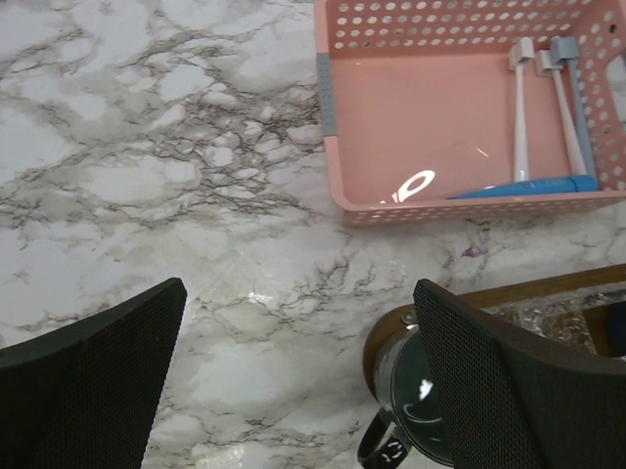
In the photo, the blue tube at (572, 183) is found to the right of the gripper.
The side offset from the fingertips to the white toothbrush at (522, 53) works out to 0.224m to the right.
The lateral shift required before the jaws line up with the pink basket at (418, 80) is 0.119m to the right.
In the pointing direction, the distance still to close between the jaws and the white toothbrush at (522, 53) is 0.324m.
